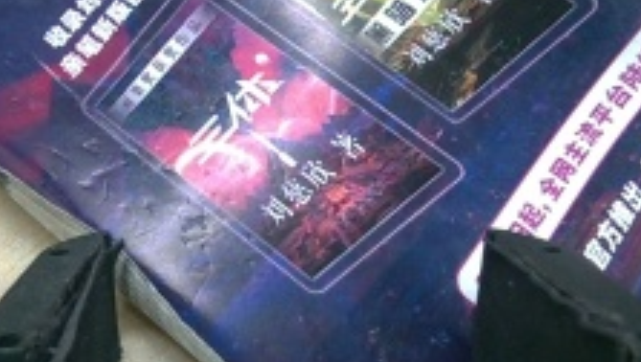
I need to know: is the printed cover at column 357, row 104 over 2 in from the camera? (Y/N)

Y.

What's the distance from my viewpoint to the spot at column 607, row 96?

5.2 in.

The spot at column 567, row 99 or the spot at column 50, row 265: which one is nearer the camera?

The spot at column 50, row 265.

